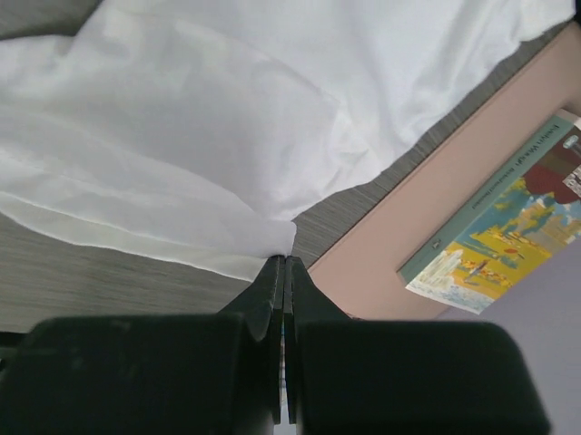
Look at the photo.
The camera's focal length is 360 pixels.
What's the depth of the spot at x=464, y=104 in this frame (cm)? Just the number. 24.1
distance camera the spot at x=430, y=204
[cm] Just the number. 30.4
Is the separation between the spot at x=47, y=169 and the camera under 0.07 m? nope
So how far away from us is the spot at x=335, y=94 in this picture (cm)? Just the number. 19.8
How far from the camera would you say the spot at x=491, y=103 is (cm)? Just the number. 24.8
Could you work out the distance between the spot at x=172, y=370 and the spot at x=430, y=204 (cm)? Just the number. 30.1
